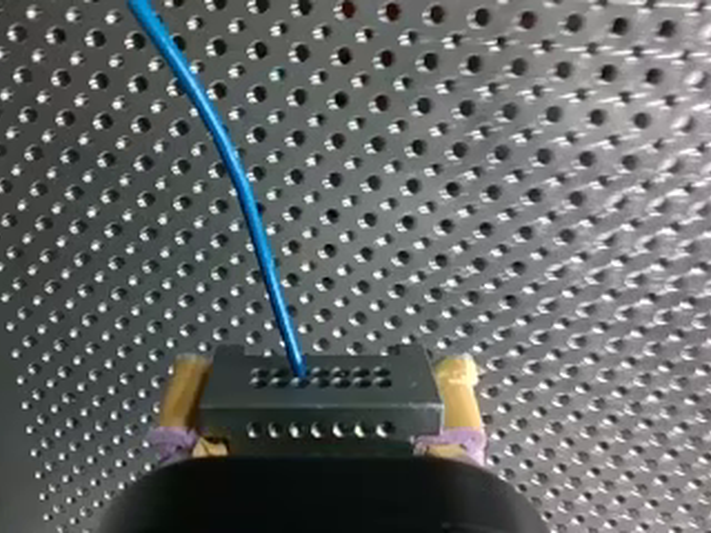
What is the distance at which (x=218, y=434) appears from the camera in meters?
0.113

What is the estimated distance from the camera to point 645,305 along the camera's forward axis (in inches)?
14.30

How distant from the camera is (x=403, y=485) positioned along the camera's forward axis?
0.079 meters

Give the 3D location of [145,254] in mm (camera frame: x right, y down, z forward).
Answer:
(-118, -7, 370)

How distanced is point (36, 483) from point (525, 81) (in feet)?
1.332

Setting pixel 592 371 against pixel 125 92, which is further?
pixel 592 371

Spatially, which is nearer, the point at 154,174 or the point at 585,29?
the point at 585,29

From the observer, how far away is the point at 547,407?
0.396 m

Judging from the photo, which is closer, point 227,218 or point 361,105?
point 361,105

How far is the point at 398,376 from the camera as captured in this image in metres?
0.118

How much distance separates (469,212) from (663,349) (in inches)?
5.22

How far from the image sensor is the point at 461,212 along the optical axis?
349mm

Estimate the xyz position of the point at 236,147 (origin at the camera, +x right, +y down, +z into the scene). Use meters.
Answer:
(-0.061, -0.061, 0.340)

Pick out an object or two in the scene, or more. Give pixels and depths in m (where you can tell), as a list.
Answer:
- black connector block (318,394): 0.114 m
- blue cable (234,165)

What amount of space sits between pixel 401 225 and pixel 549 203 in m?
0.074

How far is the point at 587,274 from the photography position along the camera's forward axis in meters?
0.358

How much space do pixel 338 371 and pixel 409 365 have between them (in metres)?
0.013

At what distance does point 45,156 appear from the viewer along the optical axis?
348 millimetres
